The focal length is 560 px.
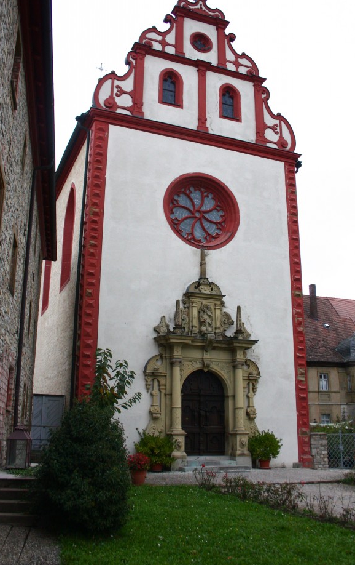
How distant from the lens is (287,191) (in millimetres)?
20533

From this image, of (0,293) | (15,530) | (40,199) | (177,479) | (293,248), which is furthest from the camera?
(293,248)

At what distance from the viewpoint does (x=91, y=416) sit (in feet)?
27.2

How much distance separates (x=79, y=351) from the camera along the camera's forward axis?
16.1 m

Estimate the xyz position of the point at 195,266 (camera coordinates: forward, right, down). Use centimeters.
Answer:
(1821, 57, -53)

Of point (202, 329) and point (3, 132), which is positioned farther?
point (202, 329)

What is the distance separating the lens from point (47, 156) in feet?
47.2

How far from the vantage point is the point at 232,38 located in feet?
72.0

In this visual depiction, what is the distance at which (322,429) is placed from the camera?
71.8 feet

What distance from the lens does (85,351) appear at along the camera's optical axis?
627 inches

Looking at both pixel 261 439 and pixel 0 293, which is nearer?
pixel 0 293

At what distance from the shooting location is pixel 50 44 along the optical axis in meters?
10.9

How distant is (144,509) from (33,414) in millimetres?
9561

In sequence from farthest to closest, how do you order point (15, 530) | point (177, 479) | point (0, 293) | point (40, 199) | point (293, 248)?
1. point (293, 248)
2. point (40, 199)
3. point (177, 479)
4. point (0, 293)
5. point (15, 530)

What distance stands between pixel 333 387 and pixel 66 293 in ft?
59.4

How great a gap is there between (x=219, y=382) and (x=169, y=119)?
29.9 feet

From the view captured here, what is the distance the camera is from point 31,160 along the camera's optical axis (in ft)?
45.8

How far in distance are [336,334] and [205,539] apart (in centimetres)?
2847

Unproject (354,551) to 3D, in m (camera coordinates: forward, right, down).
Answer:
(6.92, 2.17, 3.29)

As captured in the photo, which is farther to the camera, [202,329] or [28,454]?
[202,329]

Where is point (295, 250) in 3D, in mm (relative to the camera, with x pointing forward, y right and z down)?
(19880, 4187, -1149)

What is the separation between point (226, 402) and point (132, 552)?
443 inches

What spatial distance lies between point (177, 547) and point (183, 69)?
682 inches
